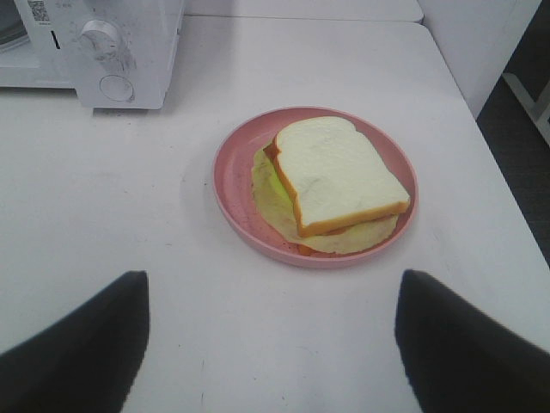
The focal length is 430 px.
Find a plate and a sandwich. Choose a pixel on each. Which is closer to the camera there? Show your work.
Plate: pixel (235, 185), depth ≈ 45.4 cm
Sandwich: pixel (334, 175), depth ≈ 41.0 cm
Comparison: 41.0 < 45.4
Closer: sandwich
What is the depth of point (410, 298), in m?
0.11
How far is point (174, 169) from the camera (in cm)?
47.2
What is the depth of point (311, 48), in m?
0.64
